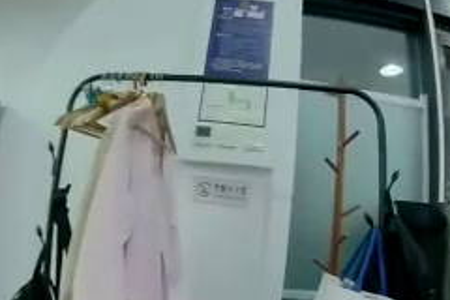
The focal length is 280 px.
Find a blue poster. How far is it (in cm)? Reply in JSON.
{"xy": [240, 34], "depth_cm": 128.6}
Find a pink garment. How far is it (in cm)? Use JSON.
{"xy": [128, 265], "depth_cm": 64.5}
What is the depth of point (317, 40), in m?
1.74
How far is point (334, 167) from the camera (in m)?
1.11
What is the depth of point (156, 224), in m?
0.86
